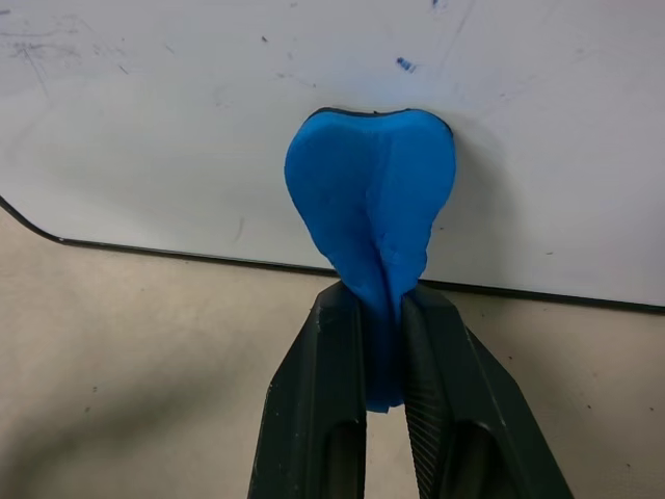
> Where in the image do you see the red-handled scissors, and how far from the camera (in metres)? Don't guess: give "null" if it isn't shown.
null
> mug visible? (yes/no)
No
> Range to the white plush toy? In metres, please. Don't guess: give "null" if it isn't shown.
null
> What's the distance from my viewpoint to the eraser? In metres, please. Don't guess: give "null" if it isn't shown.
Approximately 0.084 meters
